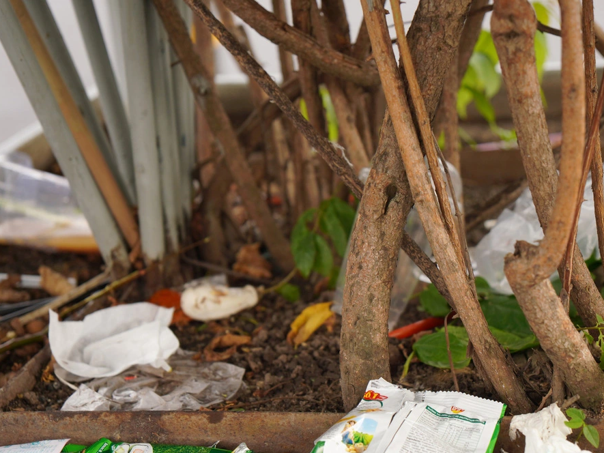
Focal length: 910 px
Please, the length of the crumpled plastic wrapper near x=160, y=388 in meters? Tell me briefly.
Around 0.140 meters, longest side.
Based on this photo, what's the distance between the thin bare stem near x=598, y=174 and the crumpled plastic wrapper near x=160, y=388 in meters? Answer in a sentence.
It's about 0.377 meters.
